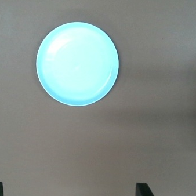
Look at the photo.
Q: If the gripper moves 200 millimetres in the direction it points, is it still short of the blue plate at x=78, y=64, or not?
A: Yes.
